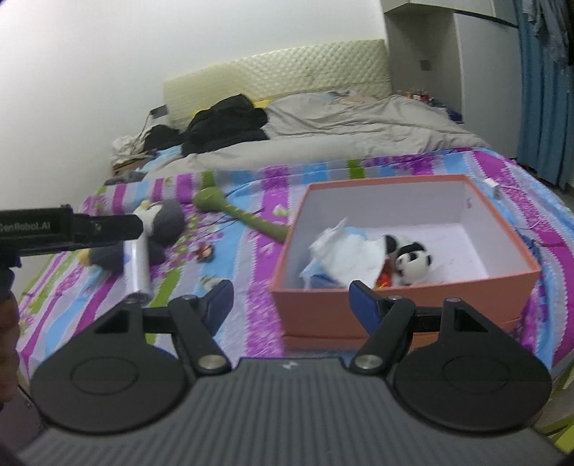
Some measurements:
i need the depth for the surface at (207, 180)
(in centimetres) About 85.4cm from the camera.
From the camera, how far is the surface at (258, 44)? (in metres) Roughly 1.737m.
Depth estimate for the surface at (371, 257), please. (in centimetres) 41.2cm, roughly.
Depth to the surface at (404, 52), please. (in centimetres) Looks like 168.2cm.
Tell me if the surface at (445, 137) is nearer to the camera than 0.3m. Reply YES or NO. NO.
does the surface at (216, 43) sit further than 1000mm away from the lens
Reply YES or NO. YES.
